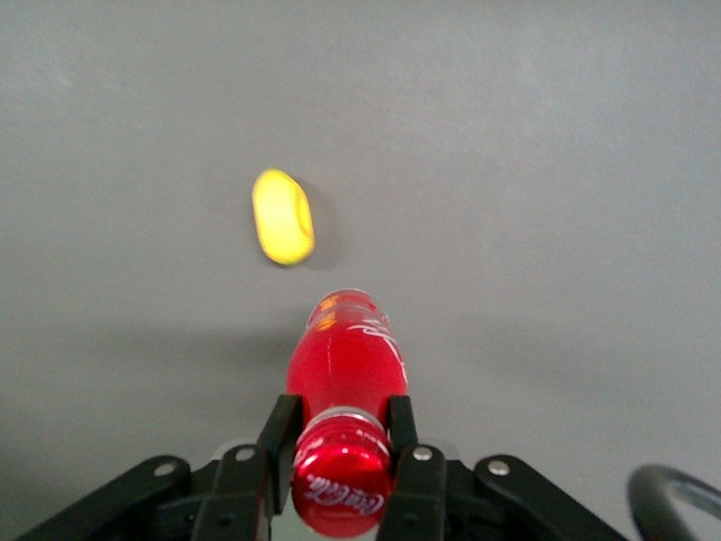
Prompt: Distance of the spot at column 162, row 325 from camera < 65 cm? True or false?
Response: True.

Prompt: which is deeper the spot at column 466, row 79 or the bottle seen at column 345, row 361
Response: The spot at column 466, row 79.

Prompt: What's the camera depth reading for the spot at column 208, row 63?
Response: 39.7 cm.

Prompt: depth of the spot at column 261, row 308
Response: 43.1 cm.

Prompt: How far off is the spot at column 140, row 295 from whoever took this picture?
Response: 42.8 cm.

